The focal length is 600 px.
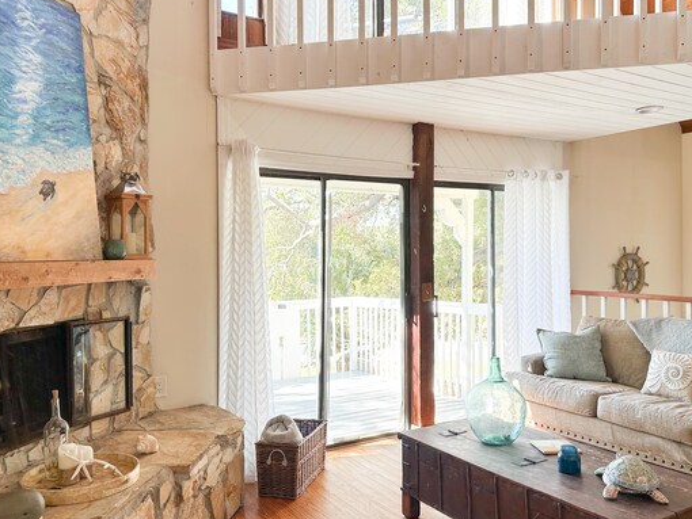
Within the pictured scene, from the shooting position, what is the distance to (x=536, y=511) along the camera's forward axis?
245cm

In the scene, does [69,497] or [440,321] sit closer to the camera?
[69,497]

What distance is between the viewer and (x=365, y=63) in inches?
141

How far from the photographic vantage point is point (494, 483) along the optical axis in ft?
8.70

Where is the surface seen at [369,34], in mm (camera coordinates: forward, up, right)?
(4593, 1718, 182)

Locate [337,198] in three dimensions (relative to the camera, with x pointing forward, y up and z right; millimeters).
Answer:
(4509, 457, -65)

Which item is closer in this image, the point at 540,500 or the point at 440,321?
the point at 540,500

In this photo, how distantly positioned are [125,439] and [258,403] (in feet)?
3.26

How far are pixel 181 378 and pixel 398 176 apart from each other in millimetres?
2193

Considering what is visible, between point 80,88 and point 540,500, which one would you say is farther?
point 80,88

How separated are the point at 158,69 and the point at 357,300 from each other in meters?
2.13

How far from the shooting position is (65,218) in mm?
2838

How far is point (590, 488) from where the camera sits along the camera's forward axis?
2416 millimetres

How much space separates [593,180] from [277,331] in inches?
138

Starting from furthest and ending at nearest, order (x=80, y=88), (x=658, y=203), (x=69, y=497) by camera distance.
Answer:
1. (x=658, y=203)
2. (x=80, y=88)
3. (x=69, y=497)

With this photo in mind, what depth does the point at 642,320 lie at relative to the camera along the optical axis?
4388mm

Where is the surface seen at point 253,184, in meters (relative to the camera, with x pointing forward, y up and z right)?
(3.89, 0.48, -0.60)

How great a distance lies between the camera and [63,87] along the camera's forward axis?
9.39 feet

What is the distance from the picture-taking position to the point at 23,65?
267cm

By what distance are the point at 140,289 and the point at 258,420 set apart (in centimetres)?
116

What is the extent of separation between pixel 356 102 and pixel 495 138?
1740mm

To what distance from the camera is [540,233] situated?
5295 millimetres

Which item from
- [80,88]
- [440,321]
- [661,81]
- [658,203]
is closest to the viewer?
[80,88]
